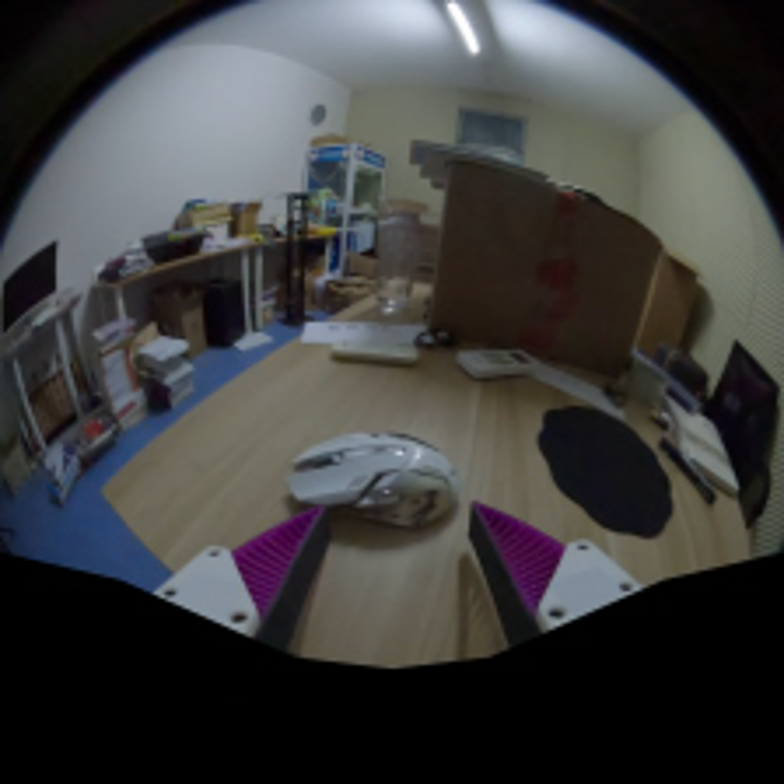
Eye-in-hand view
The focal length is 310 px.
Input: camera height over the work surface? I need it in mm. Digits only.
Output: 186
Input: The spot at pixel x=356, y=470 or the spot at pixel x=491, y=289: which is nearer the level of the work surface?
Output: spot at pixel x=356, y=470
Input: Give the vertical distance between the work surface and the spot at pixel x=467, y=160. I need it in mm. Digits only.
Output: 317
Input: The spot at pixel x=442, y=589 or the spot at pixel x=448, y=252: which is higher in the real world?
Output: spot at pixel x=448, y=252
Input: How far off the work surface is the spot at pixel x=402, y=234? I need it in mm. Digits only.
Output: 168
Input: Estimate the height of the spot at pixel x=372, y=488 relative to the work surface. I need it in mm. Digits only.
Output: 33
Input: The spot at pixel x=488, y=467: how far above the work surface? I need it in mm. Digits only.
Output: 0
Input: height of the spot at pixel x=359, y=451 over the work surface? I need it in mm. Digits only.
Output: 36
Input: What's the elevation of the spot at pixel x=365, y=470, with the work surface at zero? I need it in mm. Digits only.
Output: 36
